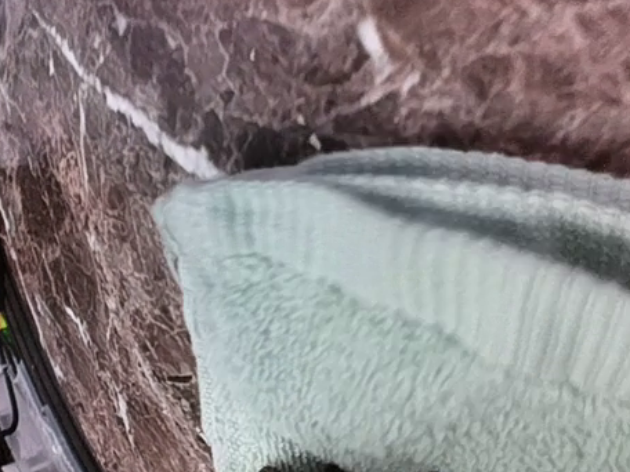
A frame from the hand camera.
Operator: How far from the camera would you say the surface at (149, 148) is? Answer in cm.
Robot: About 12.7 centimetres.
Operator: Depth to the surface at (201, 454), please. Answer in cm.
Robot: About 14.1 centimetres.
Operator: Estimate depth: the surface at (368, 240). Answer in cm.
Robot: About 7.0 centimetres.
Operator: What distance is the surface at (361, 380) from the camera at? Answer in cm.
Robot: About 7.7 centimetres.
